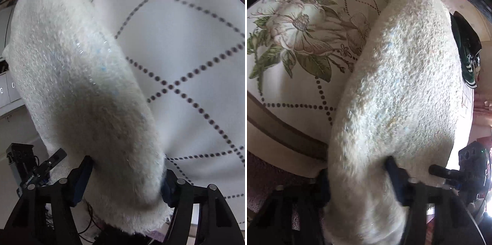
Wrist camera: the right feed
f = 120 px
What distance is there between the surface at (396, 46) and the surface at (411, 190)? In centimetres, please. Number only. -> 12.0
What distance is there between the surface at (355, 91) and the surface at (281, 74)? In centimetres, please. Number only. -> 7.9
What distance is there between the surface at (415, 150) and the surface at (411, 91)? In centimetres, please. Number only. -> 7.1
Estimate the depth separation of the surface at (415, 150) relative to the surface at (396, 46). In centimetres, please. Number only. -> 4.5
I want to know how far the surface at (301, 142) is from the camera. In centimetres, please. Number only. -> 10.1
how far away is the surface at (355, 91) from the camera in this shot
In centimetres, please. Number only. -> 8.3
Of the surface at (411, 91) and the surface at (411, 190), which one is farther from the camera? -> surface at (411, 91)
